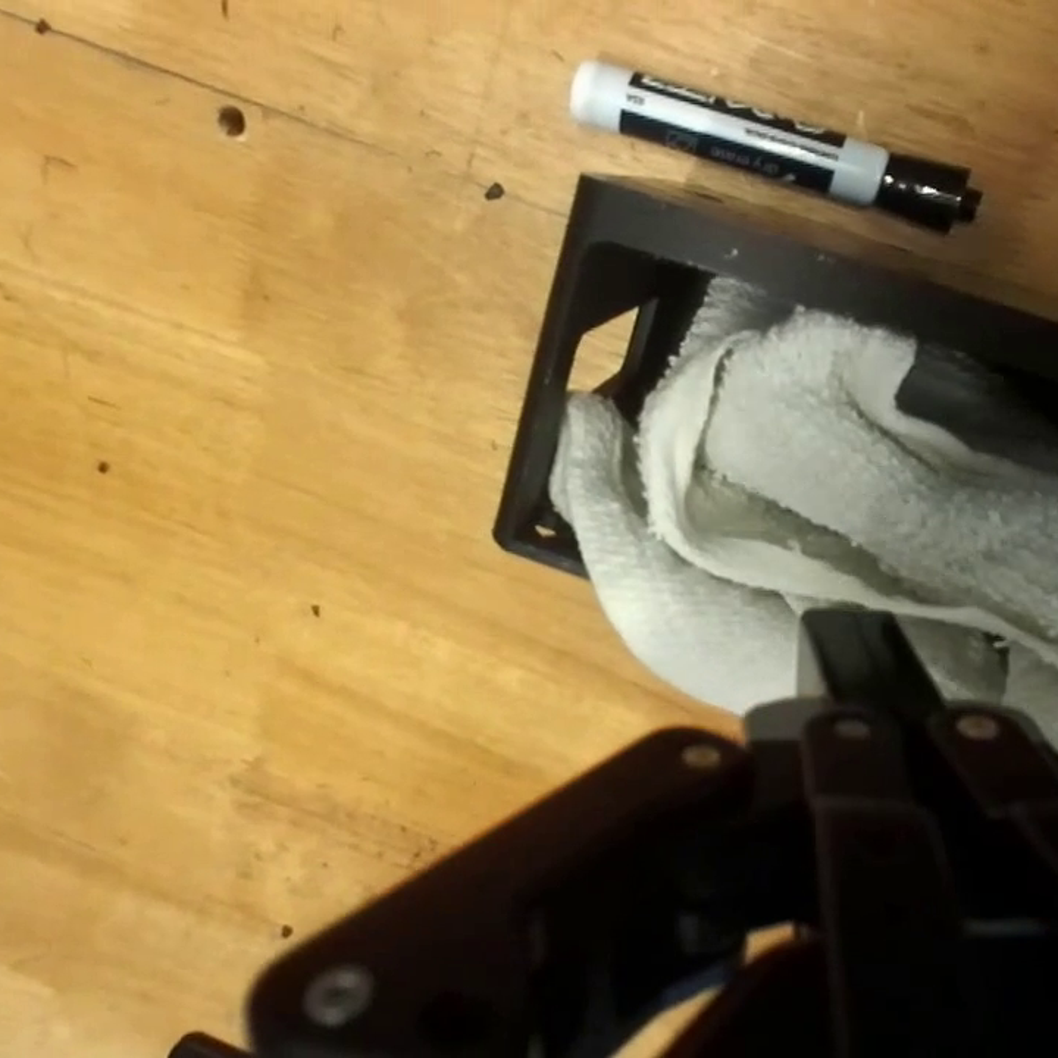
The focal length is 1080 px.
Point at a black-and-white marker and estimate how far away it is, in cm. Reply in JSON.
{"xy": [628, 100], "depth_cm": 30.7}
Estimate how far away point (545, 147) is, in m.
0.332
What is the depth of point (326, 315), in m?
0.361
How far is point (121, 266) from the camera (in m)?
0.369
